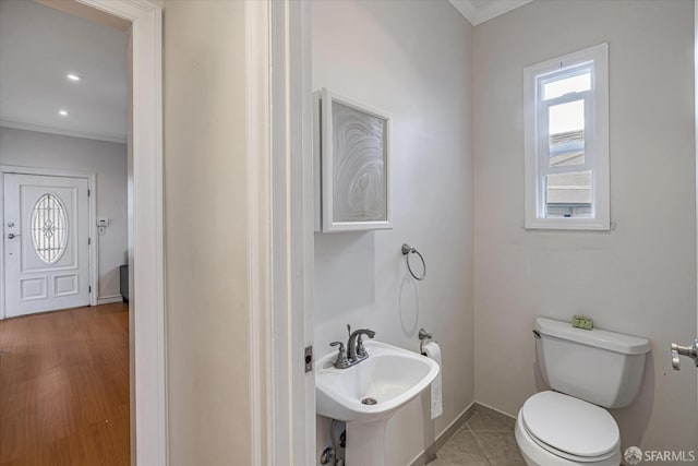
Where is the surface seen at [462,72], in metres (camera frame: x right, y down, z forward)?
(0.77, -1.09, 2.26)

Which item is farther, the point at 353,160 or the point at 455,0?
the point at 455,0

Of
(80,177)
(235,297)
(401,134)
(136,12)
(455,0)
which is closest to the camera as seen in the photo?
(235,297)

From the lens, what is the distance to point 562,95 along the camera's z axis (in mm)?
2045

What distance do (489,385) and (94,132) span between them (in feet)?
19.7

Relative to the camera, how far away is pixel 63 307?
500 centimetres

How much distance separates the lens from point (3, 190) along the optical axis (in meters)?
4.40

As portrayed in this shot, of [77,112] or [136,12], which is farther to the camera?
[77,112]

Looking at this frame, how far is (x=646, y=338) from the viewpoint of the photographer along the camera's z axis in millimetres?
1738

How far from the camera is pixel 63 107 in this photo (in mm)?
3895

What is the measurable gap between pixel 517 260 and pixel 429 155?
0.93 m

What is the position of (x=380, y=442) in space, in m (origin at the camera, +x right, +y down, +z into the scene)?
(0.12, 0.79, 1.26)

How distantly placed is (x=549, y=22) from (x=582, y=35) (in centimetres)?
23

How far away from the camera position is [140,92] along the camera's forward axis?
1.20 m

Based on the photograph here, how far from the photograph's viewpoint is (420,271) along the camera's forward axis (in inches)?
74.5

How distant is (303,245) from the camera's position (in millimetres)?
807

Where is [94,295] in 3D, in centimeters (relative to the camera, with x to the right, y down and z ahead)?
(-400, 98, 523)

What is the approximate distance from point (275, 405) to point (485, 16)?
2.66m

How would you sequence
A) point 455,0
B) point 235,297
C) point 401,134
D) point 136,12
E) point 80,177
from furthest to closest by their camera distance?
point 80,177, point 455,0, point 401,134, point 136,12, point 235,297

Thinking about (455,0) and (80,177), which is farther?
(80,177)

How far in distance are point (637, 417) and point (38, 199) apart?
6753mm

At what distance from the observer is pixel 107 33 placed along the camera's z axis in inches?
94.1

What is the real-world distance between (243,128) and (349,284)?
2.77 ft
